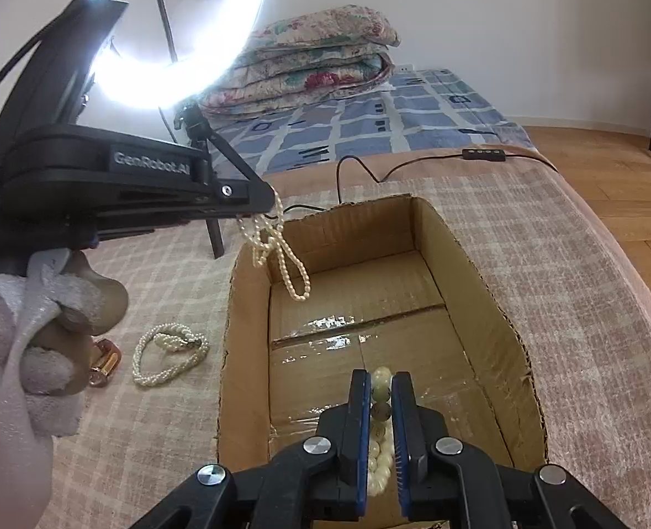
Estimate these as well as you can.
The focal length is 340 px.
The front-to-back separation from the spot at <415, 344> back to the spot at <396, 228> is 7.1 cm.
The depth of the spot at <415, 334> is 25.8 cm.
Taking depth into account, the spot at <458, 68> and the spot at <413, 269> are 145.2 cm apart.
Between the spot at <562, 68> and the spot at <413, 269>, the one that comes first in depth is the spot at <413, 269>.
